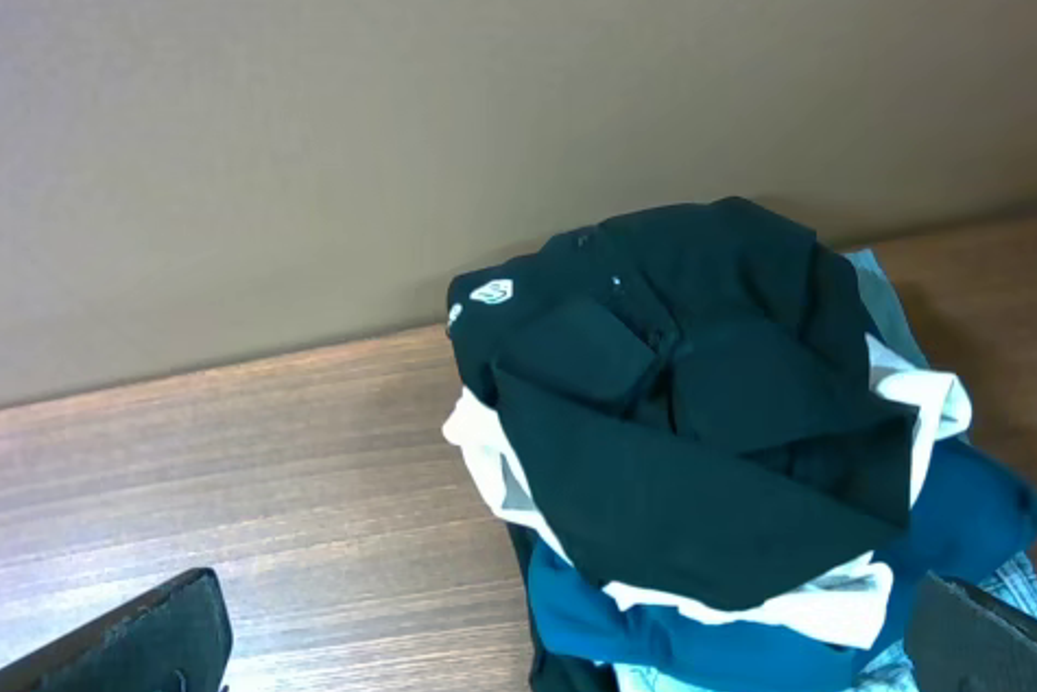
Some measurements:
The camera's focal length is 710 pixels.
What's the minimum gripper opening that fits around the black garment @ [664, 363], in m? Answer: About 0.179 metres across.
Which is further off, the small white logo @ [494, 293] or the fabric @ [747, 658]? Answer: The small white logo sits farther back.
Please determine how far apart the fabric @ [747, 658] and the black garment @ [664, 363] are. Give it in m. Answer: Looks like 0.136 metres.
